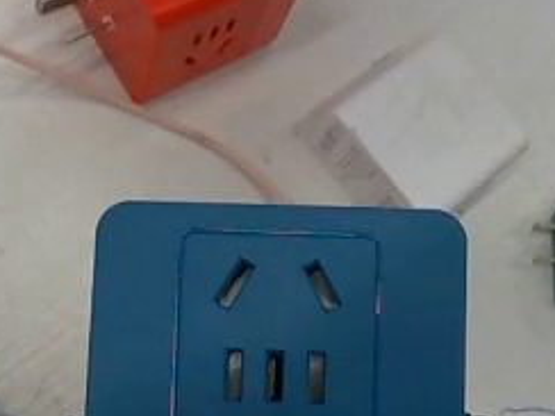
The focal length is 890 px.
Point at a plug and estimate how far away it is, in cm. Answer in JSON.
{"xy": [276, 373], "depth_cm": 13.3}
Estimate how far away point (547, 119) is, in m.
0.357
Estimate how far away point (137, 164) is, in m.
0.301
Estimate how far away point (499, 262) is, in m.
0.335
